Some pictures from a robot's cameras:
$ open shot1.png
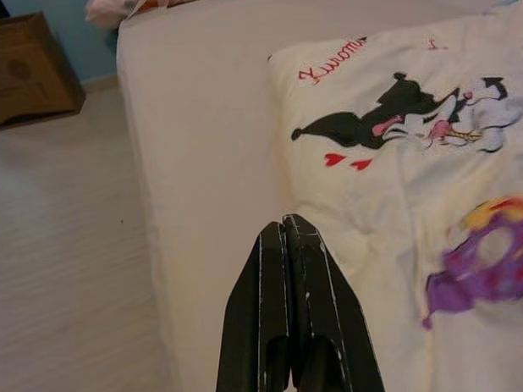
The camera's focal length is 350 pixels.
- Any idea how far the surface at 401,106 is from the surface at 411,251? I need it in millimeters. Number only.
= 216
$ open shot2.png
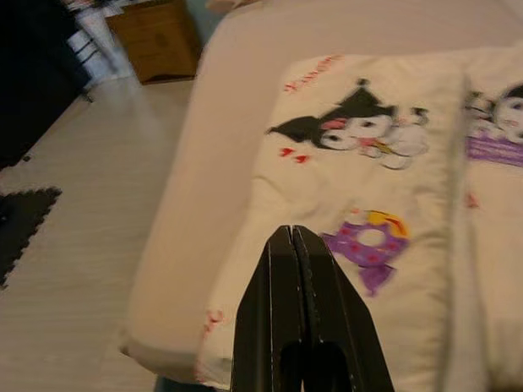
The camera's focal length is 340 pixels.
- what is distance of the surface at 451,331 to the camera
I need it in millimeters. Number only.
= 379
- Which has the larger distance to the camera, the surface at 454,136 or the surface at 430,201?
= surface at 454,136
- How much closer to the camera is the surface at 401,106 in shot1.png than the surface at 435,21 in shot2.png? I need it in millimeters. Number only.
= 500
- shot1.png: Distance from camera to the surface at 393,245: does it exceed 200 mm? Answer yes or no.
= yes
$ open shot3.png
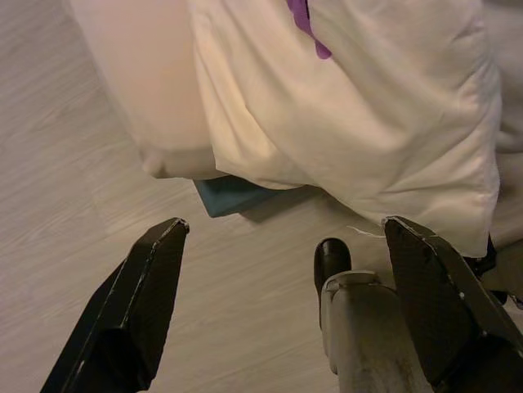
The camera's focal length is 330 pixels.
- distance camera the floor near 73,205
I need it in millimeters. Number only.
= 806
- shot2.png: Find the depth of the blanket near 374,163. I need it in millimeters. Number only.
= 520
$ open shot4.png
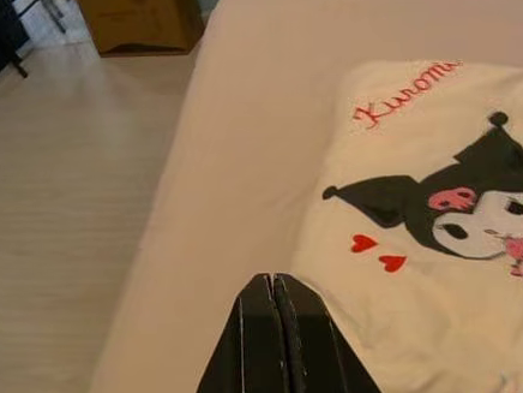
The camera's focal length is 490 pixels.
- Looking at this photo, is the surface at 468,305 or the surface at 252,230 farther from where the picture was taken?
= surface at 252,230
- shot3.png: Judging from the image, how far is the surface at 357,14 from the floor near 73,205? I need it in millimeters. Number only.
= 859
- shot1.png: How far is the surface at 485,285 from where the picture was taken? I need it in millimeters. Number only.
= 264
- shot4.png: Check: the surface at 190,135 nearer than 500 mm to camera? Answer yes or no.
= no
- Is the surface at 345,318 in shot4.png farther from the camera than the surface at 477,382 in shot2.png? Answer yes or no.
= yes
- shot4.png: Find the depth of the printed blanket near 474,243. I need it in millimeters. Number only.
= 446
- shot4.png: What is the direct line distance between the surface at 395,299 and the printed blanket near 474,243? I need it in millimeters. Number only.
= 90
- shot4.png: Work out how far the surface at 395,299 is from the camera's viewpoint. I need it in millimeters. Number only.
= 428
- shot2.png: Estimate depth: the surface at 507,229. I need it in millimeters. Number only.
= 470
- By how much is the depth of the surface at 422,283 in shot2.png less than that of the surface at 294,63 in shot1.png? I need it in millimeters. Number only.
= 185
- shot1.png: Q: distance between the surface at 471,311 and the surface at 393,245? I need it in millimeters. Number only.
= 86
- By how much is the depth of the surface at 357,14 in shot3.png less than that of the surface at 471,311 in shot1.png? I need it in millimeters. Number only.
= 125
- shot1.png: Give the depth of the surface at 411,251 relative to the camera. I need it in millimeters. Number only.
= 312
